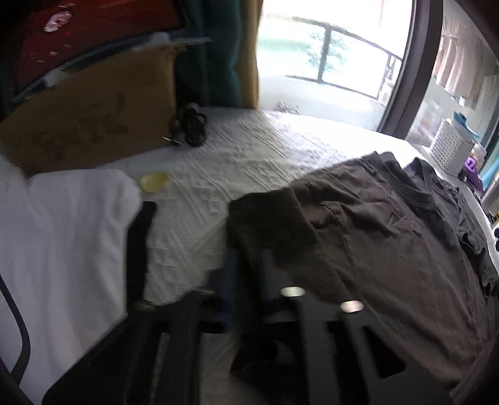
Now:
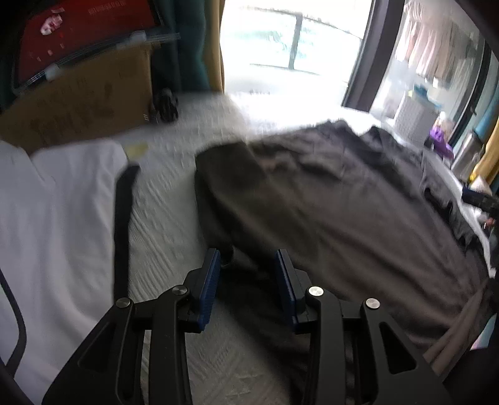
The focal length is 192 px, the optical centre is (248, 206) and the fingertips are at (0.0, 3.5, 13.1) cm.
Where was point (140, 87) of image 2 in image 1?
[159, 98]
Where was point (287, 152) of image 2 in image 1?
[336, 196]
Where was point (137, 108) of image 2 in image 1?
[156, 125]
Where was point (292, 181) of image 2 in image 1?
[342, 238]
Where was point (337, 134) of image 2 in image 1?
[384, 170]
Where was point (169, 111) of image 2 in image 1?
[194, 131]
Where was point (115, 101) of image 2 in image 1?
[129, 115]
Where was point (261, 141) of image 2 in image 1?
[306, 178]
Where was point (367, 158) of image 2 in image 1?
[413, 201]
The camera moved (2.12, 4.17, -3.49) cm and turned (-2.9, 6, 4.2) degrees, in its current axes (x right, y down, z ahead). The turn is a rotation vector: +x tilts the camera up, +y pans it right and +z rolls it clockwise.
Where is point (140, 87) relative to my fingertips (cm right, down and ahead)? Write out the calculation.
Match in image 1: (159, 98)
Lens distortion: too large to triangulate
Depth ≈ 19.5 cm
Right of the camera ≈ -14.8 cm
Down from the camera ≈ -16.5 cm
Offset = (right, down, depth) - fingertips = (-14.8, -16.5, 19.5) - (0.0, 3.5, 13.1) = (-14.8, -20.0, 6.4) cm
Between the fingers? no
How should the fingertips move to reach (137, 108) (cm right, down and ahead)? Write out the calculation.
Match in image 1: (156, 125)
Lens distortion: too large to triangulate
Depth ≈ 21.7 cm
Right of the camera ≈ -16.0 cm
Down from the camera ≈ -14.2 cm
Offset = (right, down, depth) - fingertips = (-16.0, -14.2, 21.7) - (0.0, 3.5, 13.1) = (-16.0, -17.7, 8.6) cm
Between the fingers? no
